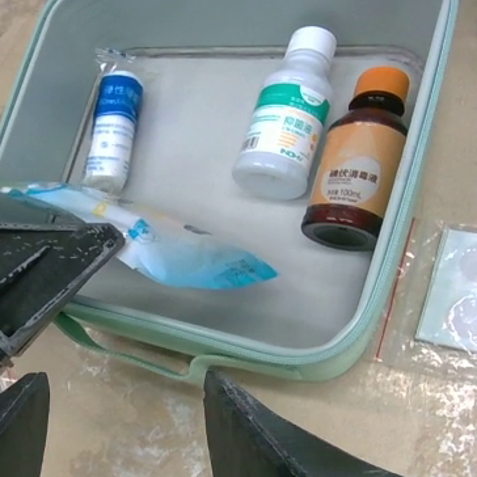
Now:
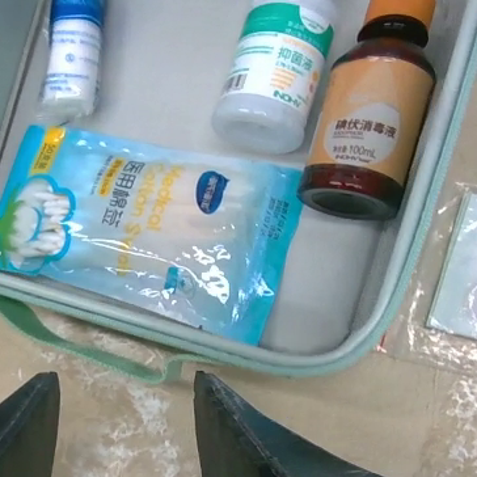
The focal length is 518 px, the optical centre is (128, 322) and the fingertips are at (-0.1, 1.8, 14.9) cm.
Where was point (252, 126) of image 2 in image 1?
[264, 177]
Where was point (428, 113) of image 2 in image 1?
[401, 164]
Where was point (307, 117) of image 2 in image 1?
[309, 169]
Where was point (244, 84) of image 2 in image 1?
[257, 144]
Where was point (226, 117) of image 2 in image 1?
[243, 170]
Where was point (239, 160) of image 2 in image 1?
[254, 205]
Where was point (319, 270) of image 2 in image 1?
[321, 292]
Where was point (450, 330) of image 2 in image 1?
[435, 342]
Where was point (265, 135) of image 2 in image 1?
[275, 184]
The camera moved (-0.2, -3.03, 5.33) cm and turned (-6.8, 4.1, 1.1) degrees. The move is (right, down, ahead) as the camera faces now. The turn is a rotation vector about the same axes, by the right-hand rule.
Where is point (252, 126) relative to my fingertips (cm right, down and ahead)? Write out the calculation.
Match in image 1: (264, 177)
Lens distortion: small
Corrected for the turn = (264, 177) rotated by (6.8, -4.1, -1.1) degrees = (226, 109)
Shift in x = 226 - 252 = -26 px
Pixels from centre = 226 - 128 = 98 px
Depth = (focal length · move right - pixels from centre · move ahead) / shift = (518 · (-0.2) - 98 · 5.33) / (-26) = (-103.6 - 522.34) / (-26) = -625.94 / (-26) = 24.1 cm
Right of the camera = (x - centre x) · depth / focal length = (252 - 128) · 24.1 / 518 = 5.8 cm
Down from the camera = (y - centre y) · depth / focal length = (126 - 322) · 24.1 / 518 = -9.1 cm
Offset = (right, down, depth) - fingertips = (5.8, -9.1, 24.1) - (-0.1, 1.8, 14.9) = (5.9, -10.9, 9.2) cm
Is that point where the fingertips would close? no
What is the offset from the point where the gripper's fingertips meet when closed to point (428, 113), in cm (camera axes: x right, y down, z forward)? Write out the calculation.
Match in image 1: (401, 164)
Lens distortion: small
Corrected for the turn = (401, 164) rotated by (6.8, -4.1, -1.1) degrees = (362, 96)
Shift in x = 362 - 428 = -66 px
Pixels from centre = 362 - 128 = 234 px
Depth = (focal length · move right - pixels from centre · move ahead) / shift = (518 · (-0.2) - 234 · 5.33) / (-66) = (-103.6 - 1247.22) / (-66) = -1350.82 / (-66) = 20.5 cm
Right of the camera ≈ 12.1 cm
Down from the camera ≈ -8.4 cm
Offset = (right, down, depth) - fingertips = (12.1, -8.4, 20.5) - (-0.1, 1.8, 14.9) = (12.2, -10.2, 5.6) cm
Is that point where the fingertips would close? no
